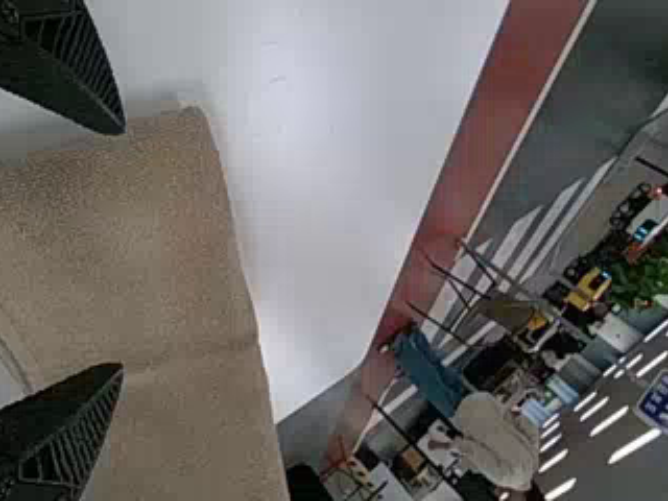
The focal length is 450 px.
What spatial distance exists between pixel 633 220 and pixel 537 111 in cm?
603.7

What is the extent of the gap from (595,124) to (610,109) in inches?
7.55

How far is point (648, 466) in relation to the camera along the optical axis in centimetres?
556.5

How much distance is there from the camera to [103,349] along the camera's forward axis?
330 mm

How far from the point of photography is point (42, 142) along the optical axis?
0.748 ft

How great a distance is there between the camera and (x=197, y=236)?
320 mm

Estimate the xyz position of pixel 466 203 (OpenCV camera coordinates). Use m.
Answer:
(0.917, -0.329, 3.219)

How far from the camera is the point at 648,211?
25.181 ft

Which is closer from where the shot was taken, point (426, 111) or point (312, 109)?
point (312, 109)

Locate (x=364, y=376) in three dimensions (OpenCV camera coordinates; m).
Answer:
(0.277, 1.187, 4.285)

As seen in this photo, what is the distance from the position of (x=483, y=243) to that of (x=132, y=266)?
13.178ft

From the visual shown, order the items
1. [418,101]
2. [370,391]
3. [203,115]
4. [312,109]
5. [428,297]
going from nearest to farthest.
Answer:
[203,115]
[312,109]
[418,101]
[428,297]
[370,391]

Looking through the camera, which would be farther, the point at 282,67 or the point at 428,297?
the point at 428,297

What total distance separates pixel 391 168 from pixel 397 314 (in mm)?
3347

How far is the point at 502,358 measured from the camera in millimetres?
8066

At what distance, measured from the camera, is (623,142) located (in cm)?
527.5

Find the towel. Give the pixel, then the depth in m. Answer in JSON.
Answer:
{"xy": [111, 230], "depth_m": 0.273}

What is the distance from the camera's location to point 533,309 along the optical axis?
3.503 metres
